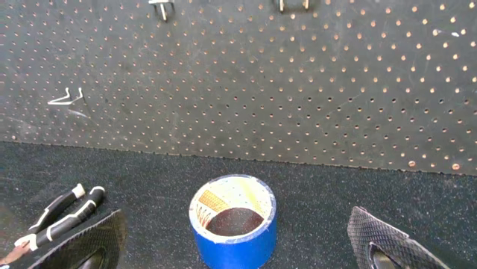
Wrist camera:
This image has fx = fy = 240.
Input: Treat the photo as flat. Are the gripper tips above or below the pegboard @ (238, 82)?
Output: below
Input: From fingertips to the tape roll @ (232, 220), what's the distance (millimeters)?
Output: approx. 203 mm
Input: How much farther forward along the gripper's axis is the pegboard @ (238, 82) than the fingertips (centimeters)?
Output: approx. 26.4 cm
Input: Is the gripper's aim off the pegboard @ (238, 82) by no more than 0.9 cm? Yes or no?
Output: no
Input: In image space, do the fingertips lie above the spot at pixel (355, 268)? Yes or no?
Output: yes
